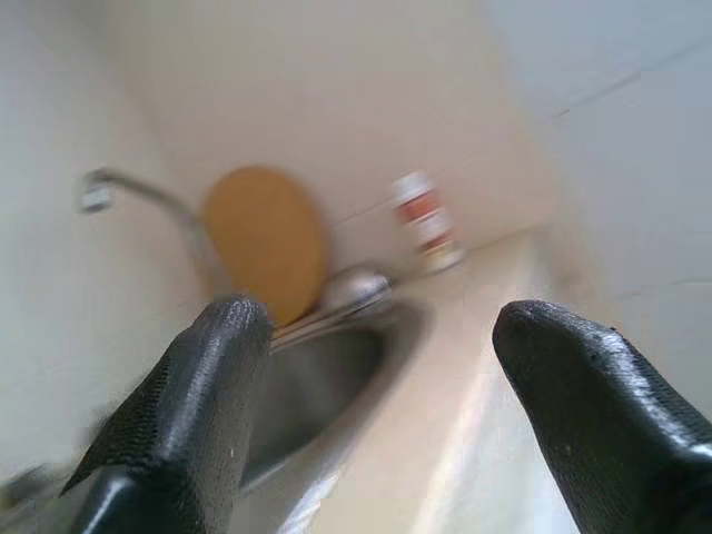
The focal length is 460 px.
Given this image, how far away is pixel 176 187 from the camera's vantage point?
34.78 inches

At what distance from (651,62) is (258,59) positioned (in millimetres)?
604

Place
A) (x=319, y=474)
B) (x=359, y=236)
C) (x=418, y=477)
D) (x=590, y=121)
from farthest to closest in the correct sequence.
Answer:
(x=359, y=236)
(x=590, y=121)
(x=319, y=474)
(x=418, y=477)

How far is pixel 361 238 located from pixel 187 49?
48.2 cm

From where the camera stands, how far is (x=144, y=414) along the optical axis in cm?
6.1

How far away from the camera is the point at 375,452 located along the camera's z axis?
0.858 ft

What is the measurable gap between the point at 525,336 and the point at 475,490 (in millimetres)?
147

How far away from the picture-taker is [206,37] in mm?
819

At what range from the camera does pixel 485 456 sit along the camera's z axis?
0.739 feet

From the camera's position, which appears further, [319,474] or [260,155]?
[260,155]

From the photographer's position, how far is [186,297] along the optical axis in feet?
2.715

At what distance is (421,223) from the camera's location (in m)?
0.645

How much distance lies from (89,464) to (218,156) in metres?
0.880

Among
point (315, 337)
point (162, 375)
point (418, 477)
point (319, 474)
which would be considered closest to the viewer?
point (162, 375)

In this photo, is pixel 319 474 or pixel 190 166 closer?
pixel 319 474

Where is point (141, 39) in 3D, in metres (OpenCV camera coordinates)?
(-0.421, -0.438, 0.873)

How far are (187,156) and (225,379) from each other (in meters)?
0.916

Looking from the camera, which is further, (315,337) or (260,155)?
(260,155)

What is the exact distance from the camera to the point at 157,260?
80.6 centimetres

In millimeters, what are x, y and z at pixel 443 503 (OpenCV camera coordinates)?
(37, 104, 196)

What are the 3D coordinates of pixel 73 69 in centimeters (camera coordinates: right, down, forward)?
(-51.7, -35.6, 81.7)

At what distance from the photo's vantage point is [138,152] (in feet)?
2.780

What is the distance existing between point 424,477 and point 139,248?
71.6cm
